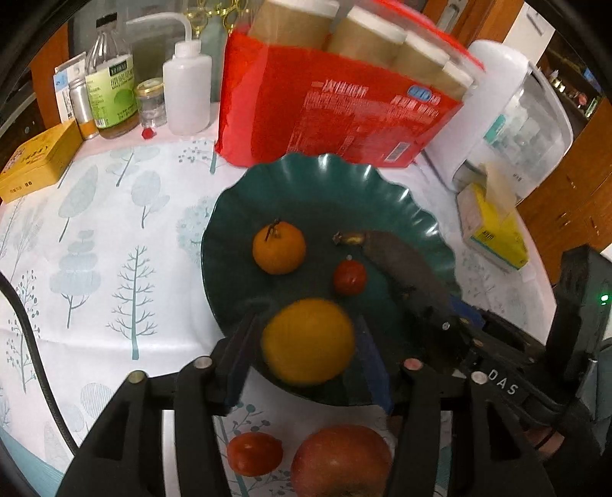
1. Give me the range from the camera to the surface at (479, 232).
26 cm
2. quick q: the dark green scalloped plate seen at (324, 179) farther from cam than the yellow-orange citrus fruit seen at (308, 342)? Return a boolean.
true
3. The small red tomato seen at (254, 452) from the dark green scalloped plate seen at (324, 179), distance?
26 cm
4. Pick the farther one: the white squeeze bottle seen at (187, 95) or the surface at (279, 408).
the white squeeze bottle seen at (187, 95)
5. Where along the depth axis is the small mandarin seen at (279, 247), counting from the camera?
17 cm
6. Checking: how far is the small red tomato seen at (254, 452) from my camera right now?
11 cm
